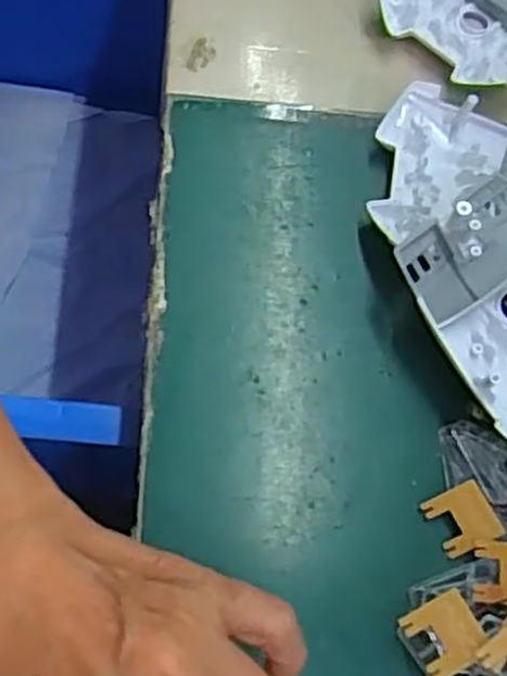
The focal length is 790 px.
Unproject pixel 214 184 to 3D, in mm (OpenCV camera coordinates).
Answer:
(-20, -79, 402)

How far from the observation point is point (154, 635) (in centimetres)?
24.5

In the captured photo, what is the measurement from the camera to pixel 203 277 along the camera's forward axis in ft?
1.265

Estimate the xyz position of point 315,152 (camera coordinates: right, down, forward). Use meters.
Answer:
(0.033, -0.100, 0.420)

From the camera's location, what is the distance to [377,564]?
1.143 ft

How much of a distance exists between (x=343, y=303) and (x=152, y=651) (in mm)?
200

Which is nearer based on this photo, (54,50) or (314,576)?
(314,576)

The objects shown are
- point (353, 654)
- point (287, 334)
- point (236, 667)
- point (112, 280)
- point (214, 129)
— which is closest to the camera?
point (236, 667)

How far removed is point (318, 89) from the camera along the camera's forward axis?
1.438 ft

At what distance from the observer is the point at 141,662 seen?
0.240 meters

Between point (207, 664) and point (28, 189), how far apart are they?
25.63 inches

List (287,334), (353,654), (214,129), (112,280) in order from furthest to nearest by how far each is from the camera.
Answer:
(112,280) → (214,129) → (287,334) → (353,654)

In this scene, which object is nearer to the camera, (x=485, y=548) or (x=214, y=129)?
(x=485, y=548)

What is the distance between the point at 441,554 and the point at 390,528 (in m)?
0.023

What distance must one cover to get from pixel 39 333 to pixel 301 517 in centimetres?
49.4

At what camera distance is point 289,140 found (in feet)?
1.386

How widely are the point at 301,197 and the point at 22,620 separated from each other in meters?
0.246

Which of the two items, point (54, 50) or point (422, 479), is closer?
point (422, 479)

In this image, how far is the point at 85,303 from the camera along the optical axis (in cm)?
78.1

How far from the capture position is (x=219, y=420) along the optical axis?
357 mm

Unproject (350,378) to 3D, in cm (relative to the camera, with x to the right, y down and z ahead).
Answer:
(4.5, 1.9, 37.7)

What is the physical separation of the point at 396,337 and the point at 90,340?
1.461 feet

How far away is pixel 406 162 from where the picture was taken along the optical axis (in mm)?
412
